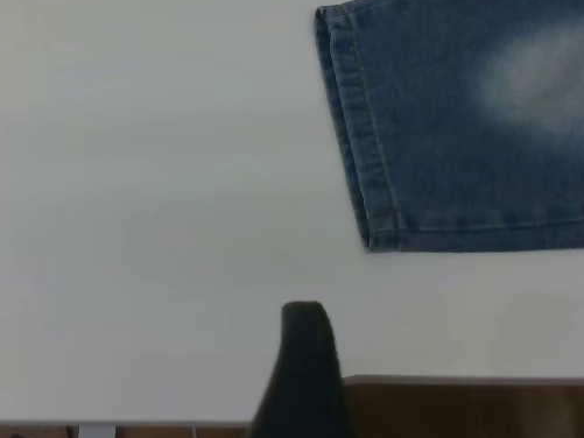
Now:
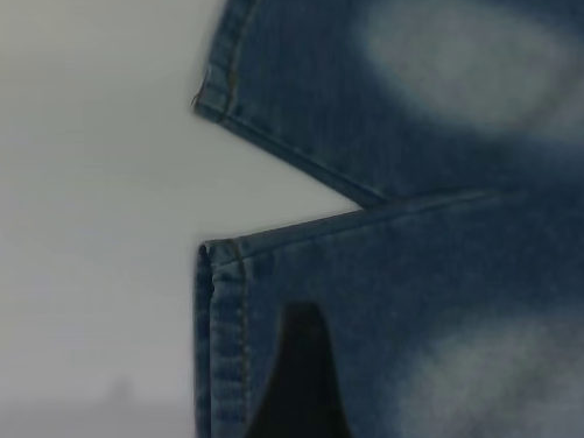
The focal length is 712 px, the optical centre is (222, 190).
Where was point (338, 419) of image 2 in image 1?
on the gripper
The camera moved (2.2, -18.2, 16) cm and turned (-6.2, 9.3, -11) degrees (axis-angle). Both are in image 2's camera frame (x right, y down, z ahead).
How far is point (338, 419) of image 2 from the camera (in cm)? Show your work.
In image 1: it moves with the camera, so can't triangulate
Depth by eye ≈ 9.3 cm
